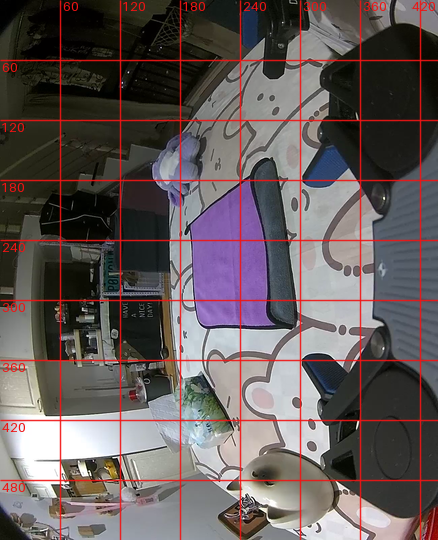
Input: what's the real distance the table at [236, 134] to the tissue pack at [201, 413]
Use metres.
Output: 0.655
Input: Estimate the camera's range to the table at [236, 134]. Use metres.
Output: 0.542
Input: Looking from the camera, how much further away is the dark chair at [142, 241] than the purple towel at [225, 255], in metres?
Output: 0.821
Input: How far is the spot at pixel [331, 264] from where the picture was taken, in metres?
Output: 0.339
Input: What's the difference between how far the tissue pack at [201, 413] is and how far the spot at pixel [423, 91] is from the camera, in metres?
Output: 0.469
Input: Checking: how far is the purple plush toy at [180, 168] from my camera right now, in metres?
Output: 0.653
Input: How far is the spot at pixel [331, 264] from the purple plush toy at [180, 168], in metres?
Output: 0.520
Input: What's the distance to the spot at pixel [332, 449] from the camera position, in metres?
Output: 0.073
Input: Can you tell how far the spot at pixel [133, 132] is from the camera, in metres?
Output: 2.643
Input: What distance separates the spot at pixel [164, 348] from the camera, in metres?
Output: 2.199
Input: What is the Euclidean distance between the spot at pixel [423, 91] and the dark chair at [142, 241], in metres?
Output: 1.482
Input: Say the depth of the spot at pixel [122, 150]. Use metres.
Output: 2.227
